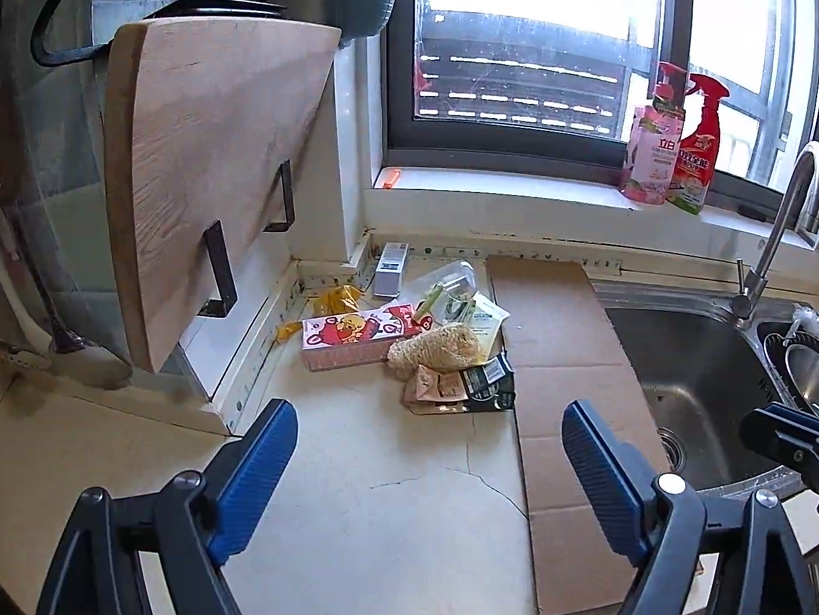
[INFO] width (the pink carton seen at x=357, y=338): 6.0 centimetres
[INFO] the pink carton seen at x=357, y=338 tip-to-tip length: 14.3 centimetres
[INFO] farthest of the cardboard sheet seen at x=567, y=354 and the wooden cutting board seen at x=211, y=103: the cardboard sheet
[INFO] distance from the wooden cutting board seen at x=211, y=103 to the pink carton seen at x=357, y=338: 29.1 centimetres
